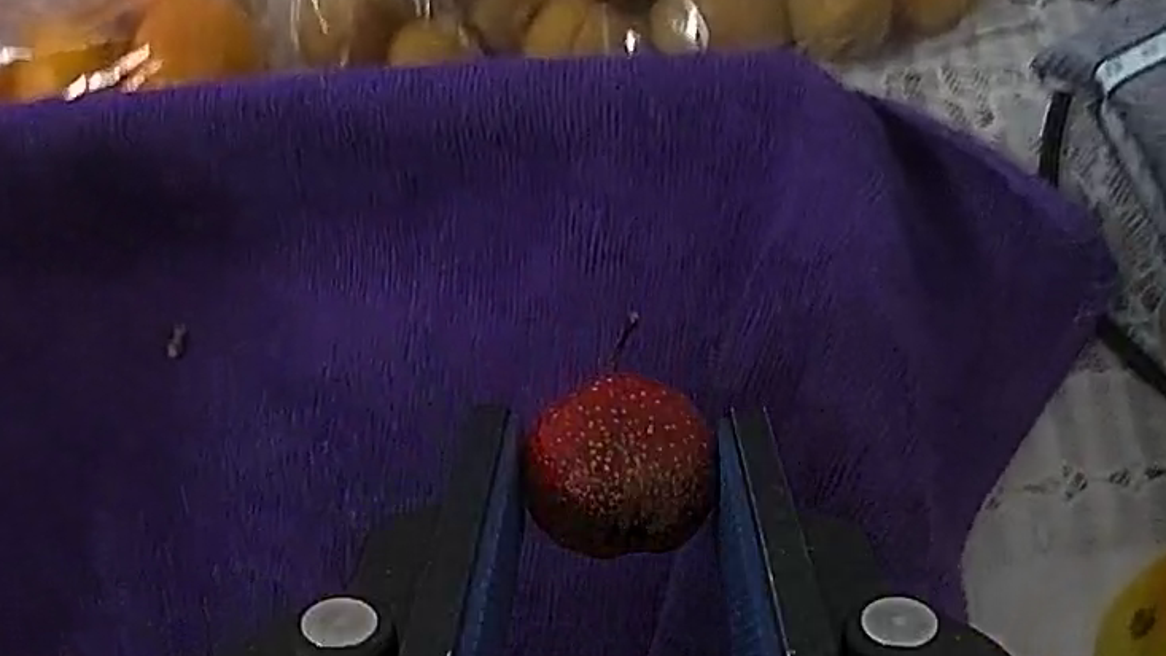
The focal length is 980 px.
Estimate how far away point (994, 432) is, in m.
0.154
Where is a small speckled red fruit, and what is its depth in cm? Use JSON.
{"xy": [619, 467], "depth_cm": 10.9}
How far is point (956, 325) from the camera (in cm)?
15.5
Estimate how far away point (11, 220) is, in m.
0.189
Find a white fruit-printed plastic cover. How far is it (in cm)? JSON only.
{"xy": [1157, 507], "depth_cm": 14.4}
